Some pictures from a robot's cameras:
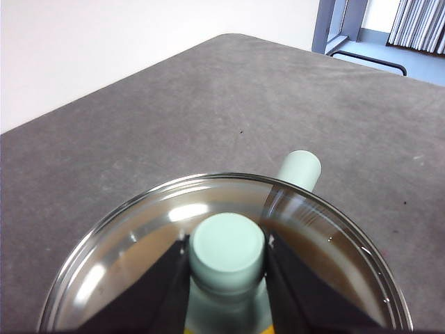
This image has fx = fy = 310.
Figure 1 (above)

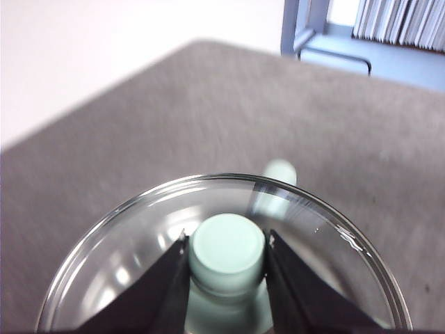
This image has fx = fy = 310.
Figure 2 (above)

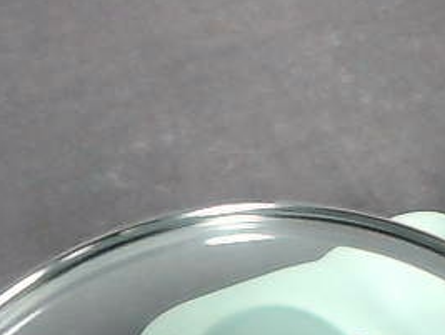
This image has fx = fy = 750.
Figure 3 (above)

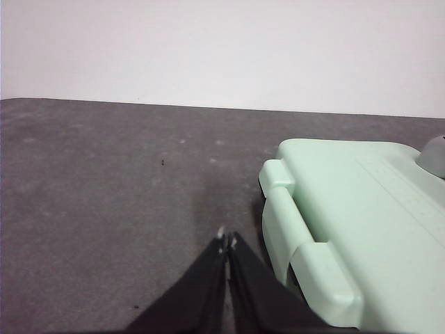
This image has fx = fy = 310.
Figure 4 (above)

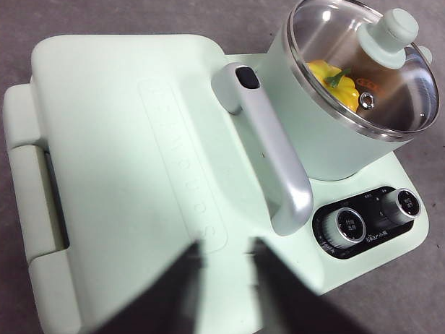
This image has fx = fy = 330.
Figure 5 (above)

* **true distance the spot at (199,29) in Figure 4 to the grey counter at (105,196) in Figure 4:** 0.415 m
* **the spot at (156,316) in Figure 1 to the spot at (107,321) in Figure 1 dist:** 0.012 m
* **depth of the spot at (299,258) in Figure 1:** 0.097 m
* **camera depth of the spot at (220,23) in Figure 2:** 0.923 m
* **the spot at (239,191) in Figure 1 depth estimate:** 0.191 m
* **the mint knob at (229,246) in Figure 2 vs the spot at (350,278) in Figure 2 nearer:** the mint knob at (229,246) in Figure 2
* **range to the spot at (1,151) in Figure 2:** 0.495 m
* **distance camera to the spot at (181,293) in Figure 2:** 0.103 m
